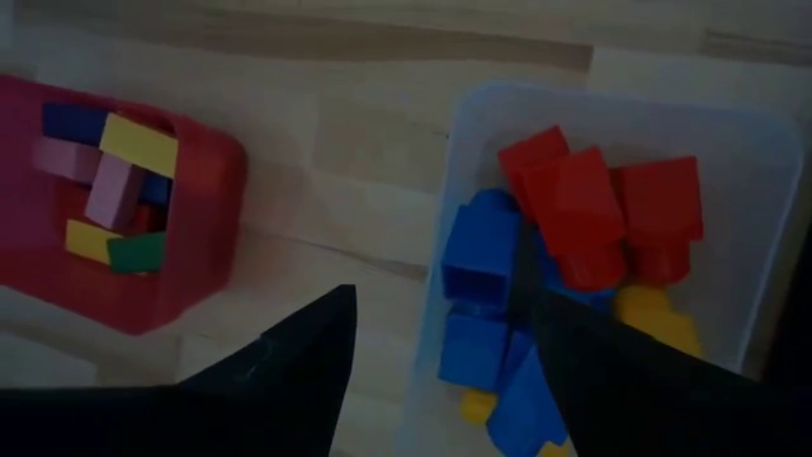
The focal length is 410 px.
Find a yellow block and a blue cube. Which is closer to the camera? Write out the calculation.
Yellow block: at (136, 144), depth ≈ 24.6 cm
Blue cube: at (475, 342), depth ≈ 21.0 cm
Comparison: 21.0 < 24.6
Closer: blue cube
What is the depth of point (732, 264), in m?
0.208
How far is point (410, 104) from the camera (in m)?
0.244
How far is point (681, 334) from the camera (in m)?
0.175
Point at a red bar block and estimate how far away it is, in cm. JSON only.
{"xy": [546, 146], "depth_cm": 19.7}
